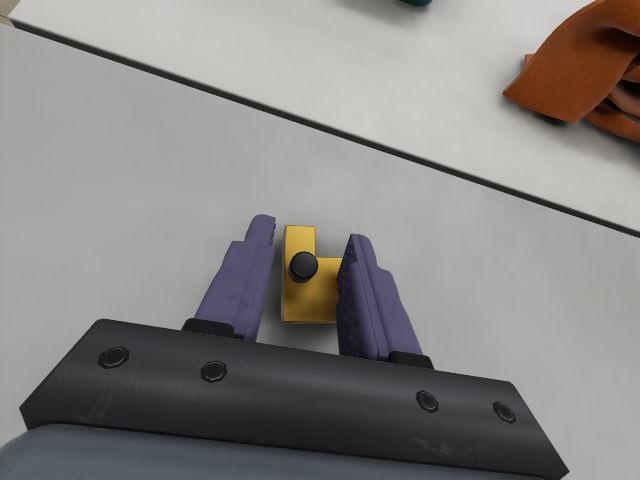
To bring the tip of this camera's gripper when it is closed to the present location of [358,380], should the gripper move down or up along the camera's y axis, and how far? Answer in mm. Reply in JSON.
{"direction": "down", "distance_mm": 25}

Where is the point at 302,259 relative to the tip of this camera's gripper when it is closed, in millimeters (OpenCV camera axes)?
(-2, 5, -7)

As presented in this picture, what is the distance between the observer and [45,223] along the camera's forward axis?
16.5 centimetres

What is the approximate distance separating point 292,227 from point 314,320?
2.05 inches

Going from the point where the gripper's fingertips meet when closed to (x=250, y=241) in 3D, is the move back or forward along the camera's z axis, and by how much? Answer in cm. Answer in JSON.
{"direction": "back", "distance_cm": 3.5}

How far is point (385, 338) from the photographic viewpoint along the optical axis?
9.0cm

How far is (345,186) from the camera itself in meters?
0.206

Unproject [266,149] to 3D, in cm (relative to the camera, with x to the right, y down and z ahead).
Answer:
(-3.6, -6.1, 20.3)

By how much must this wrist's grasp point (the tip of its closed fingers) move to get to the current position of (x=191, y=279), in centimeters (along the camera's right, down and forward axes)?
(-6.7, 1.8, 1.7)

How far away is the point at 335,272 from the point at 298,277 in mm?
29

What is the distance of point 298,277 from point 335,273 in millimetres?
29

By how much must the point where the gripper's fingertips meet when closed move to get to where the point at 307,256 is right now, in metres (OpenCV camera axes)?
(0.000, 0.004, -0.006)

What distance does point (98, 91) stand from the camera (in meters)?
0.192

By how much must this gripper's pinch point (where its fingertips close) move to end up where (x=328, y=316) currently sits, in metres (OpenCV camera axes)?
(0.011, 0.036, 0.005)

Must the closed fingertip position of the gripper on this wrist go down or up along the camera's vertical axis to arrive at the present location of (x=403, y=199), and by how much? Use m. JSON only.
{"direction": "up", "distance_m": 0.033}

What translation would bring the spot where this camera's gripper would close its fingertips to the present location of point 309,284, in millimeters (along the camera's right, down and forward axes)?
(0, 20, 8)

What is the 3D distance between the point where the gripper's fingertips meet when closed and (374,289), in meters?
0.053

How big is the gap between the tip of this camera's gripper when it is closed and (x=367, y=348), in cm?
7.5

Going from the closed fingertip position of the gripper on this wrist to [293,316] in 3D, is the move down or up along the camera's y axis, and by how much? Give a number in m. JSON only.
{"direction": "down", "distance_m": 0.035}

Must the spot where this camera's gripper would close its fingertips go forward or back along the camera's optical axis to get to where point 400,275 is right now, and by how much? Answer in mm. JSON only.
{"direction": "forward", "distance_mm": 41}
